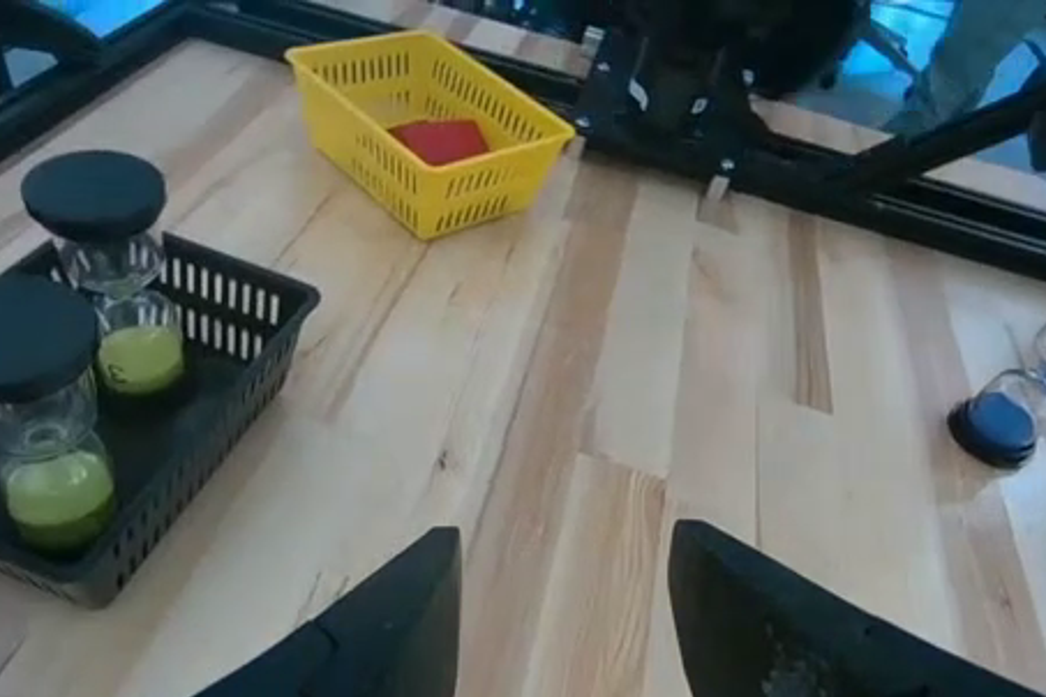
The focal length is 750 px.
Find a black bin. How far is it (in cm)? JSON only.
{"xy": [282, 291], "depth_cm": 31.9}
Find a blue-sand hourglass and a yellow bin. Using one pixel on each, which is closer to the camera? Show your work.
Blue-sand hourglass: at (1044, 379), depth ≈ 37.4 cm
Yellow bin: at (377, 188), depth ≈ 45.0 cm
Comparison: 37.4 < 45.0
Answer: blue-sand hourglass
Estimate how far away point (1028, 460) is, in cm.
40.8
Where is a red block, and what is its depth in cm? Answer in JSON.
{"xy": [439, 141], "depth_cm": 46.8}
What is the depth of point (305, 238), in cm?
42.6
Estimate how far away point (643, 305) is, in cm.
44.0
